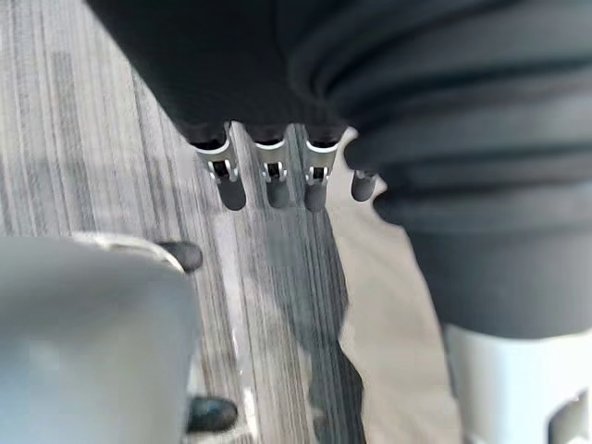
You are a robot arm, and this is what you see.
1. What's the as-the-crow-flies distance from pixel column 56, row 66 to pixel column 296, row 426, in centimeters? Leave out the unit.
88.0
2. depth of pixel column 234, row 386
(in centimeters) Leave out the unit.
61.0
3. Does pixel column 263, row 17 appear closer to the camera than pixel column 106, row 217 in this picture? Yes or no?
Yes
